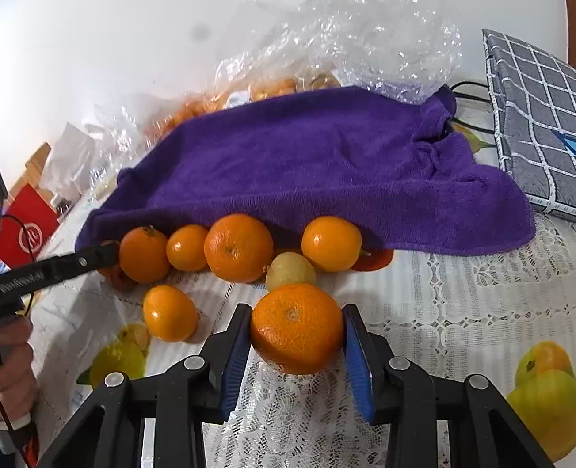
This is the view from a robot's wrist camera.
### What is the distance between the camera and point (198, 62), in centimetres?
44.6cm.

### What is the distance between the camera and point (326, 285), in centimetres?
15.1cm.

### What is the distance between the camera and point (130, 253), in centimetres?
17.2cm.

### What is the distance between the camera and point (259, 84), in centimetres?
38.4cm.

